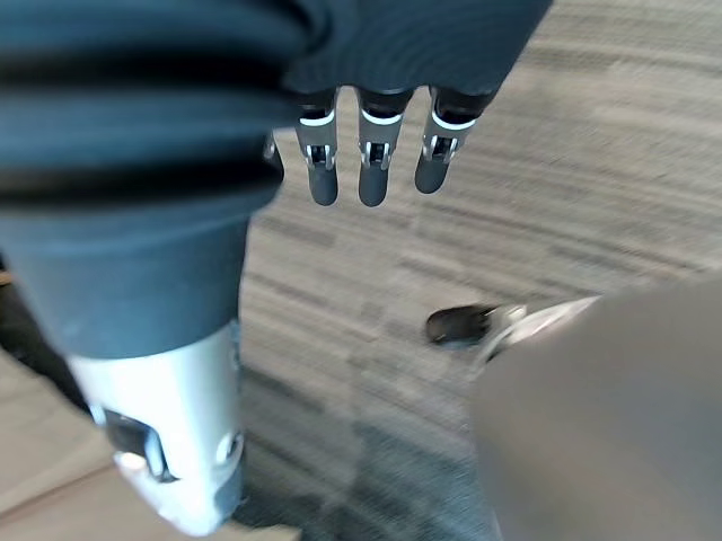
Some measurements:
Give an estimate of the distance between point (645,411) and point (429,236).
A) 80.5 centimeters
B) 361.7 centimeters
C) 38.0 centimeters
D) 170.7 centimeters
C)

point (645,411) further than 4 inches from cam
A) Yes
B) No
A)

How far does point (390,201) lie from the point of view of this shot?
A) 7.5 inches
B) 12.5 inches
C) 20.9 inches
C)

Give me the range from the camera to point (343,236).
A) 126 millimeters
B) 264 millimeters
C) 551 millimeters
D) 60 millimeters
C)

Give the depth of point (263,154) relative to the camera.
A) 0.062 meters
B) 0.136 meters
A)

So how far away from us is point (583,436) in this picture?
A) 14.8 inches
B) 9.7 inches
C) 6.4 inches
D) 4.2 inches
C)

